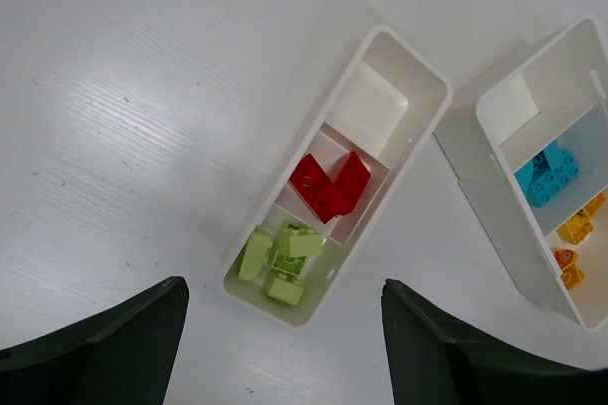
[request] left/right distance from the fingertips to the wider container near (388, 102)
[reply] right: 10.0 centimetres
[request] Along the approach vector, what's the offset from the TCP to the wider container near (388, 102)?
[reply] ~28.3 centimetres
